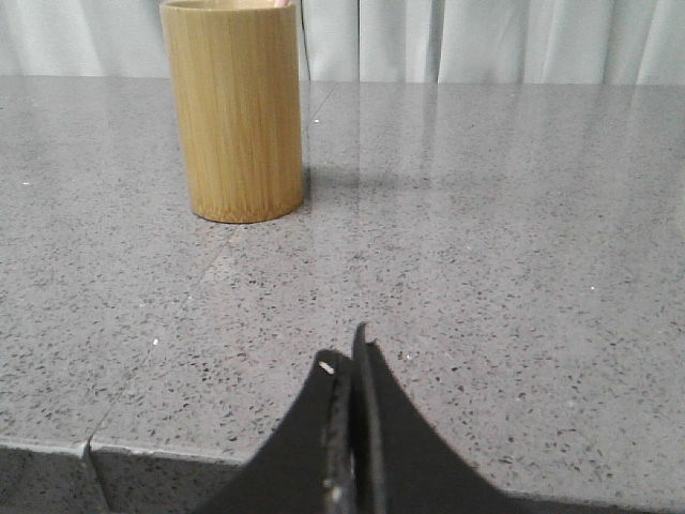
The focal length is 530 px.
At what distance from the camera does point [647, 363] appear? That's 22.7 cm.
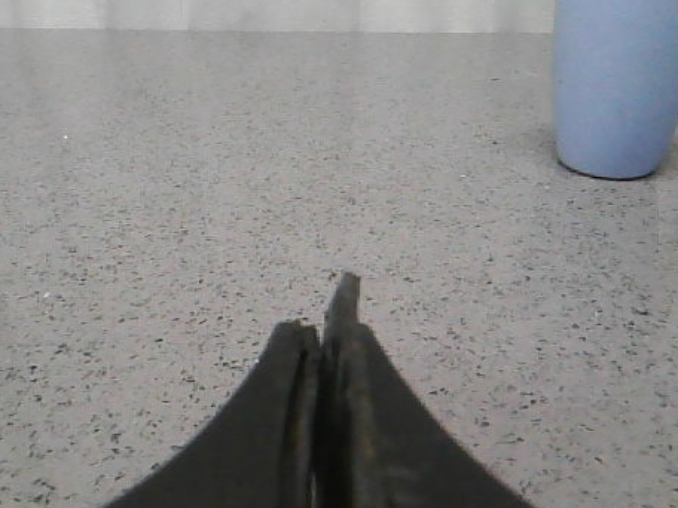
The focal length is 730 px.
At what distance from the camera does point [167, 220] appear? That's 35.7 cm.
